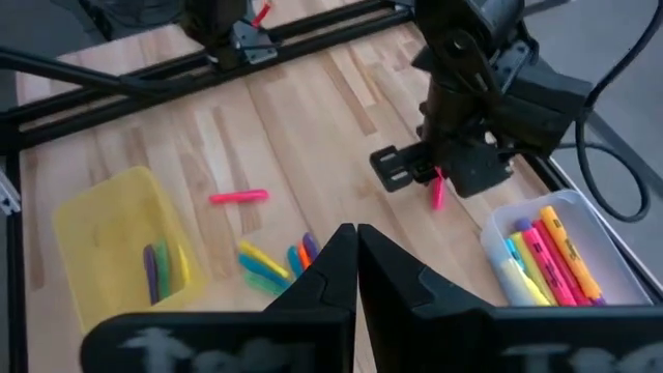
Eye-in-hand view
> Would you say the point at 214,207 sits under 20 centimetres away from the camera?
No
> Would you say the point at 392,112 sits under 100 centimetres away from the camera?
Yes
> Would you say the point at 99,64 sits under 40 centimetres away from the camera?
No
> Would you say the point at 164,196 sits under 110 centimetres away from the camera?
Yes
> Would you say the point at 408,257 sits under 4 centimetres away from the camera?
No
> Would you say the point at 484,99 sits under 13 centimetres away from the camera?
No
